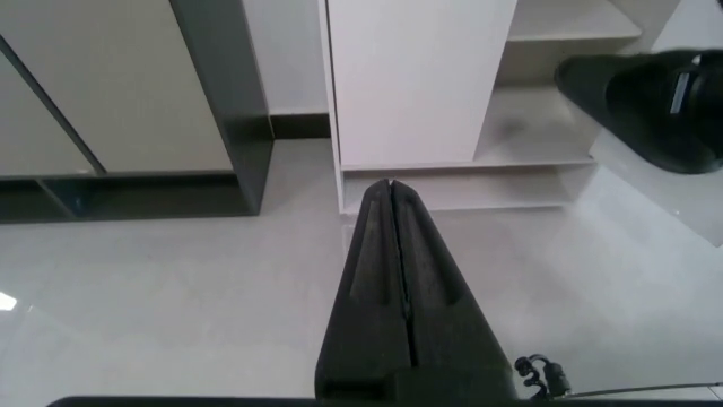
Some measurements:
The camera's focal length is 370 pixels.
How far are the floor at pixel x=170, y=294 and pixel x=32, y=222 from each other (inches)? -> Just about 16.6in.
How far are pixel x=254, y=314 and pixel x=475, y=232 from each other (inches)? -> Just about 20.5in.
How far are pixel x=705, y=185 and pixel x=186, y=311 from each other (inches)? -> Just about 36.5in.
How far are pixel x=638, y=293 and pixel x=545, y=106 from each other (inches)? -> Just about 17.8in.
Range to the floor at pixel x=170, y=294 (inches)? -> It's 30.3in away.
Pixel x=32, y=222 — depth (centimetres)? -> I'd estimate 86.7cm.
